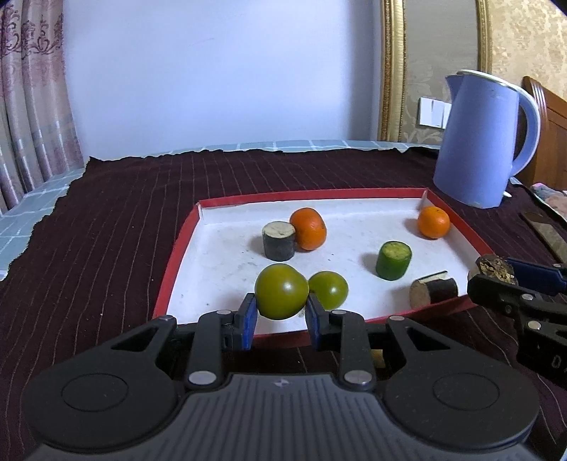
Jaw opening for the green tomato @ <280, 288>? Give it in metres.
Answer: 0.030
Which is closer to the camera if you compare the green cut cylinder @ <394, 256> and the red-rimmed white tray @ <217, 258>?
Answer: green cut cylinder
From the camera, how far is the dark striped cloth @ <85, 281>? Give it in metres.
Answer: 0.240
